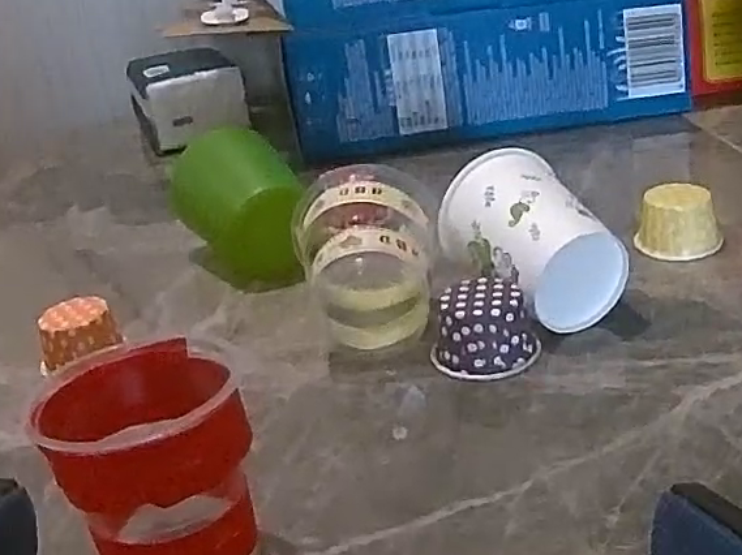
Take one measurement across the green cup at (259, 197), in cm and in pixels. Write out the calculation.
Real span ~ 6.1 cm
Edges: (207, 243), (290, 171)
Apparent span = sqrt((290 - 207)**2 + (243 - 171)**2) = 110 px
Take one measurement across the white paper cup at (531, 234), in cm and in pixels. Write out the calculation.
Real span ~ 9.6 cm
Edges: (451, 183), (623, 292)
Apparent span = sqrt((623 - 451)**2 + (292 - 183)**2) = 204 px
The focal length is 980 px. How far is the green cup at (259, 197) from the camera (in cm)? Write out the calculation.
Distance from the camera = focal length * real span / apparent span = 980 * 6.1 / 110 = 54.3 cm
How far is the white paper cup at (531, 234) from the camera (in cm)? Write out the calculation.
Distance from the camera = focal length * real span / apparent span = 980 * 9.6 / 204 = 46.1 cm
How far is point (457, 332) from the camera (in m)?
0.411
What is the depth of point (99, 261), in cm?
60.6
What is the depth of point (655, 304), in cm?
44.4
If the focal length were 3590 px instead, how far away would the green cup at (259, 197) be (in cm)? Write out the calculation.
Distance from the camera = focal length * real span / apparent span = 3590 * 6.1 / 110 = 199.1 cm
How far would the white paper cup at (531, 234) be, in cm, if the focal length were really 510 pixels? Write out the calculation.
Distance from the camera = focal length * real span / apparent span = 510 * 9.6 / 204 = 24.0 cm
